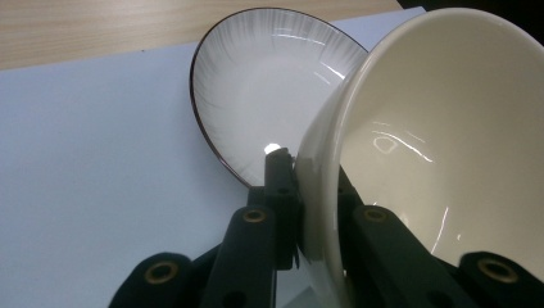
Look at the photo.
**Question:** the point at x=37, y=93 or the point at x=335, y=291 nearer to camera
Answer in JSON.
**Answer:** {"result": "point at x=335, y=291"}

**Question:** the point at x=470, y=75 or the point at x=282, y=87 nearer to camera
Answer in JSON.
**Answer:** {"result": "point at x=470, y=75"}

**Question:** the point at x=32, y=273 or the point at x=114, y=67 nearer to camera
Answer in JSON.
**Answer:** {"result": "point at x=32, y=273"}

**Question:** need distance the point at x=114, y=67 to the point at x=37, y=93
Measure in cm. Answer in JSON.
**Answer:** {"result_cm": 5}

**Question:** Tell me the distance from the camera to the point at x=354, y=244. Measure in cm. Answer in JSON.
**Answer:** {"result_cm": 6}

**Question:** So how far is the point at x=335, y=291 from the point at x=470, y=75? Measure in cm. Answer in JSON.
**Answer:** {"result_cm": 9}

**Question:** Distance between the point at x=354, y=244 and the point at x=32, y=273 please
Measure in cm. Answer in JSON.
**Answer:** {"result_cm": 16}

